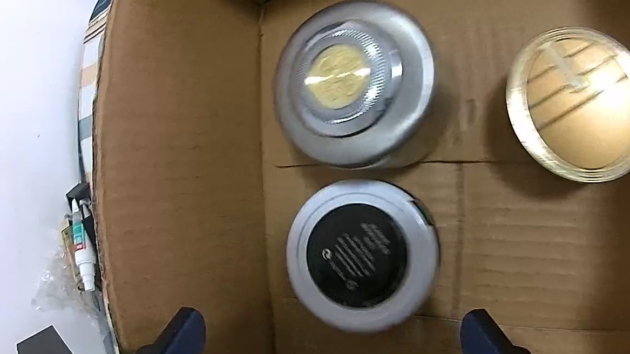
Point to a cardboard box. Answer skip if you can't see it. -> <183, 155>
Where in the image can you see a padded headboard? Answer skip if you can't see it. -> skip
